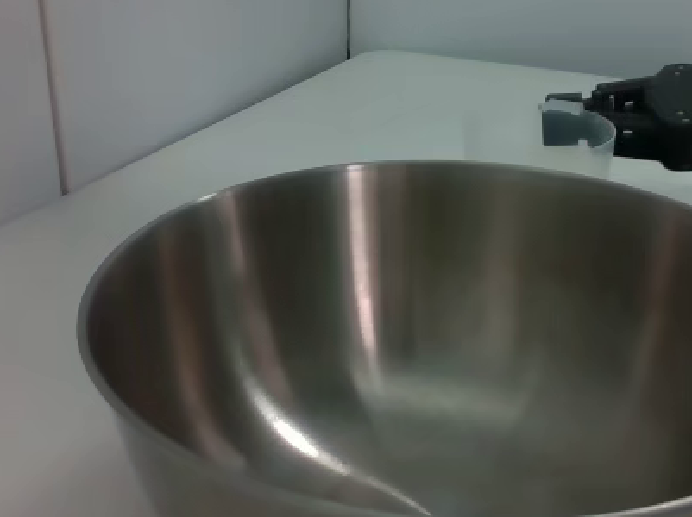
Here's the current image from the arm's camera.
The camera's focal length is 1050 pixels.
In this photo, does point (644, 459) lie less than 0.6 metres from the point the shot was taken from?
Yes
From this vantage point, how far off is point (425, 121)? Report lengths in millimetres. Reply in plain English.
Looking through the camera, point (425, 121) is about 741 millimetres away.
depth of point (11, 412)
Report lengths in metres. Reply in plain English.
The camera is separated from point (11, 412) by 0.411 metres.
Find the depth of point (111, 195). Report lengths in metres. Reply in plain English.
From the lens, point (111, 195) is about 0.614 metres away.
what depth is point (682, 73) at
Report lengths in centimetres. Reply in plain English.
The z-distance from the camera to point (682, 73) is 53.0 centimetres.
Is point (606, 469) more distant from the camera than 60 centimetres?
No
